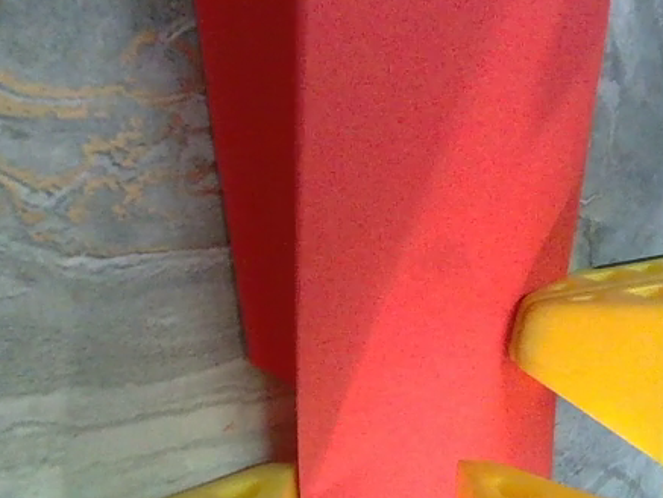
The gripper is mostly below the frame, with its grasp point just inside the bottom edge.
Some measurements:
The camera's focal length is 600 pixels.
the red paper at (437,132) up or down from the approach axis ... up
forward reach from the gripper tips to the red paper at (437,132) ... 3.0 centimetres
